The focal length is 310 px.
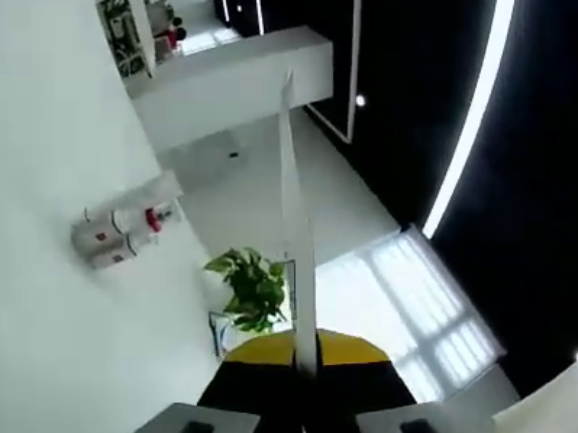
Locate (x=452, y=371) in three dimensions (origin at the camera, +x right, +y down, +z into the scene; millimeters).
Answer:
(1485, 1483, 2294)

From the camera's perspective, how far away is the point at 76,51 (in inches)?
20.18

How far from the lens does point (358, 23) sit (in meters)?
2.474

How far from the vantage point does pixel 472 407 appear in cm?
205.4

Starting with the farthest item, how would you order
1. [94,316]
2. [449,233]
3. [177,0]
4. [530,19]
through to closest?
[177,0] > [449,233] > [530,19] > [94,316]

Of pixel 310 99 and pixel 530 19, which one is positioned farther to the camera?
pixel 310 99

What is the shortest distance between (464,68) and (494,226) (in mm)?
1367

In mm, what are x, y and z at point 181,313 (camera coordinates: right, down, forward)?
(-307, 281, 811)

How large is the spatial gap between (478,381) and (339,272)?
5.935 ft

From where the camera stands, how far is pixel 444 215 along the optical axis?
242.6cm

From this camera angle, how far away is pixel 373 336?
2.529 metres

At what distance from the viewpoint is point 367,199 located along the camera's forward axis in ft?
11.000

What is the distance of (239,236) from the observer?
3.043 m

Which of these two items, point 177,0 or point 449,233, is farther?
point 177,0

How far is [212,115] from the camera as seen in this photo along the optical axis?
2875mm

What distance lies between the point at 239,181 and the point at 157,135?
1073 millimetres

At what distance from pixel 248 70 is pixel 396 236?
225.9 centimetres

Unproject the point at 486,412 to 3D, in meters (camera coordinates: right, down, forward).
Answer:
(1.806, 1.916, 2.008)

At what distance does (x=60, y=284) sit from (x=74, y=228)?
10.6 cm

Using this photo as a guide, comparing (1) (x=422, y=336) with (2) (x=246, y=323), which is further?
(1) (x=422, y=336)

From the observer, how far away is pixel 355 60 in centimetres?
278.8

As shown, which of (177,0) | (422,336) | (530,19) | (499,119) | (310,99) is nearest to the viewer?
(530,19)

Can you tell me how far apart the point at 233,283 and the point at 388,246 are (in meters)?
2.174
